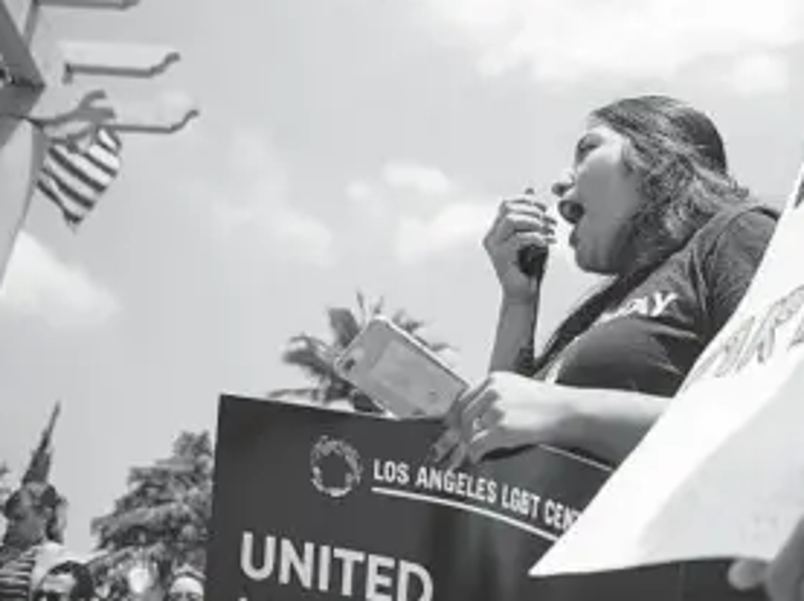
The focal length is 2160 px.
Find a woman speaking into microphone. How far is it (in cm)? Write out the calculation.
Location: (637, 300)
Edge pixels: (457, 465), (709, 120)
Apparent size = √((709 − 457)² + (465 − 120)²) = 427 px
Actual size ≈ 53.5 cm
Depth = focal length × actual size ÷ apparent size = 2160 × 53.5 ÷ 427 = 270.6 cm
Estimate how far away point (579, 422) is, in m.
2.41
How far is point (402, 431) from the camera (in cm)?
264.4
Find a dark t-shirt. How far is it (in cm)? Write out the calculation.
Location: (671, 309)
Edge pixels: (576, 387), (776, 213)
Apparent size = √((776 − 576)² + (387 − 213)²) = 265 px
Actual size ≈ 31.8 cm
Depth = focal length × actual size ÷ apparent size = 2160 × 31.8 ÷ 265 = 259.2 cm
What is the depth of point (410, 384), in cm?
274.2
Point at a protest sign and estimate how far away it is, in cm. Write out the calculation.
Location: (399, 518)
Edge pixels: (219, 489), (718, 570)
Apparent size = √((718 − 219)² + (570 − 489)²) = 506 px
Actual size ≈ 61.7 cm
Depth = focal length × actual size ÷ apparent size = 2160 × 61.7 ÷ 506 = 263.4 cm
